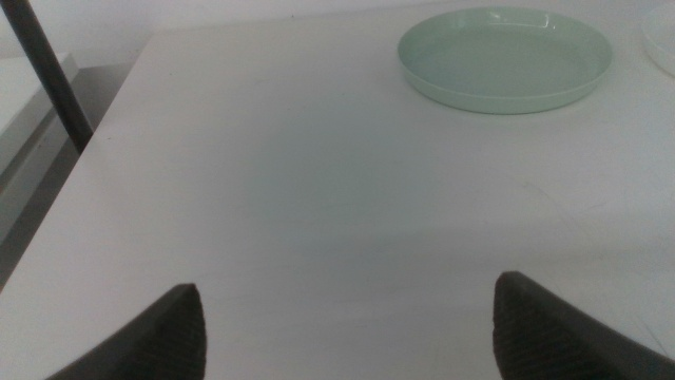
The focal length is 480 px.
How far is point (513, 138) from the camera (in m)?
0.355
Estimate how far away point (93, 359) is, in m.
0.082
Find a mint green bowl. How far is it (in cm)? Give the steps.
Position in the image: (496, 59)
Edge pixels: (401, 60), (611, 60)
Span in the image = 611 - 401 = 210 px
Actual span ~ 17.9 cm
Distance from the camera = focal length * actual span / span in the image = 480 * 17.9 / 210 = 40.9 cm
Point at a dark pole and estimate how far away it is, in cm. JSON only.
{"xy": [66, 112], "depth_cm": 40.6}
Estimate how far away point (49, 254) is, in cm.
30.7
